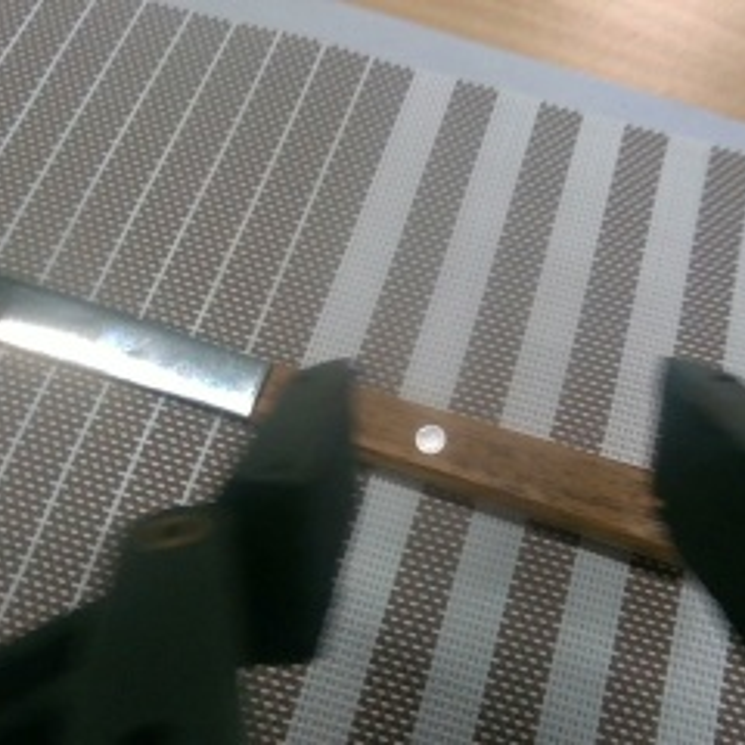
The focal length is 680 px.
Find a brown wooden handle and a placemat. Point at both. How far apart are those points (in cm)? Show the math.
Brown wooden handle: pixel (582, 492), depth ≈ 12.8 cm
Placemat: pixel (324, 203), depth ≈ 16.1 cm
Gap in the image plane ≈ 8.4 cm
Depth gap = 16.1 − 12.8 = 3.3 cm
Straight-line distance = √(gap in the image plane² + depth gap²) = √(8.4² + 3.3²) = 9.0 cm
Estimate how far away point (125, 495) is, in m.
0.14
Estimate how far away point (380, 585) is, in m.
0.14
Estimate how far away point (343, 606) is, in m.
0.13
